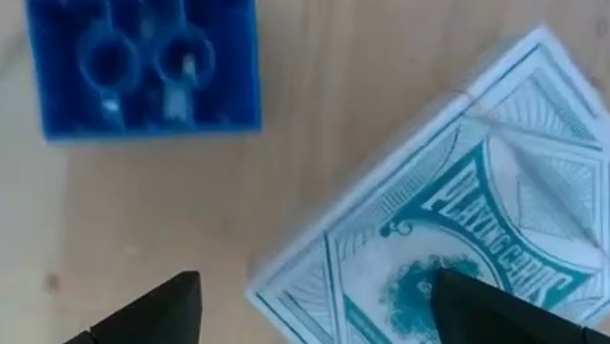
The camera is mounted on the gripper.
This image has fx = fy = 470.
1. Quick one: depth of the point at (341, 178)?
Around 12.6 centimeters
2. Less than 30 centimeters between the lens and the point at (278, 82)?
Yep
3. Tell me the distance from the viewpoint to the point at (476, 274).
Around 11.1 centimeters
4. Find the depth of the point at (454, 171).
Around 10.8 centimeters
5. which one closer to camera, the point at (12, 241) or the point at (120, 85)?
The point at (120, 85)
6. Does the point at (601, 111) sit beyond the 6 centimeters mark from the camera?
Yep
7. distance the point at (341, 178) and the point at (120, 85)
Around 5.9 centimeters
